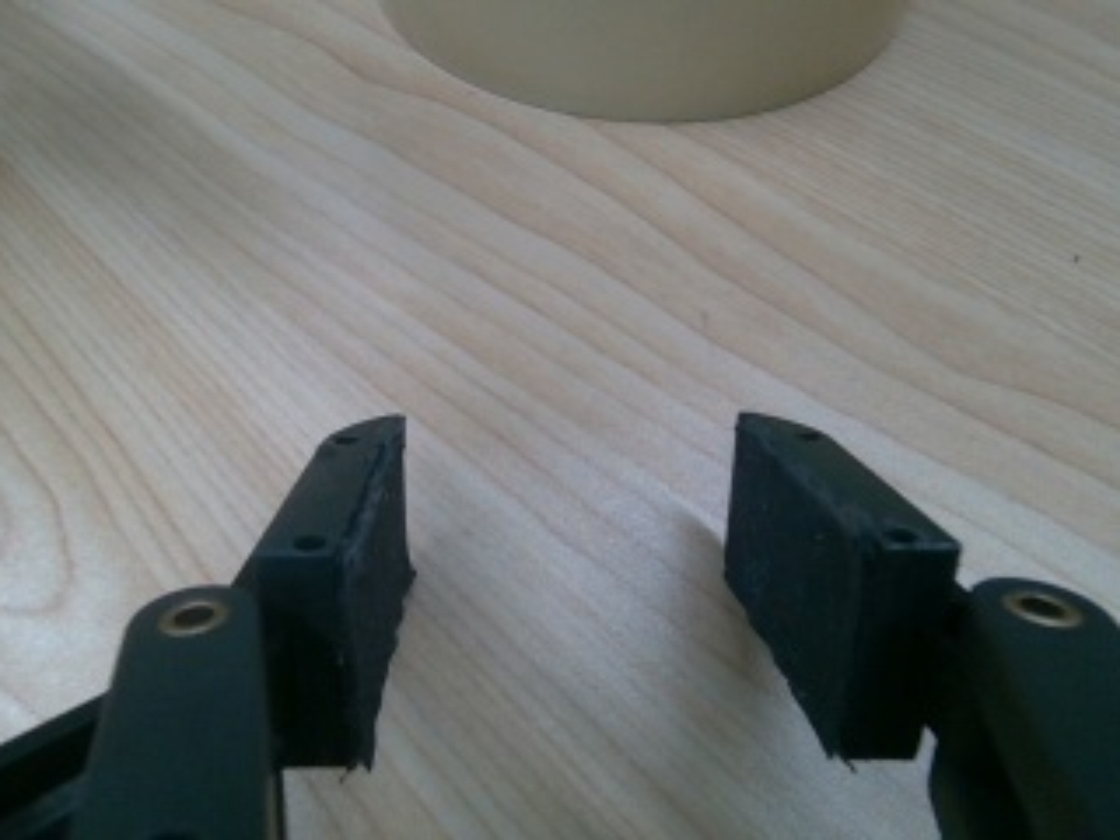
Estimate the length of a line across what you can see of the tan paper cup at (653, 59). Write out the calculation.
Actual size ≈ 9.7 cm
Edge pixels: (428, 59), (873, 59)
Size in the image = 873 − 428 = 445 px
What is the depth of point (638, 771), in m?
0.094
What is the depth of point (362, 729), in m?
0.068
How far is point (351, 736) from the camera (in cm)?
6.8
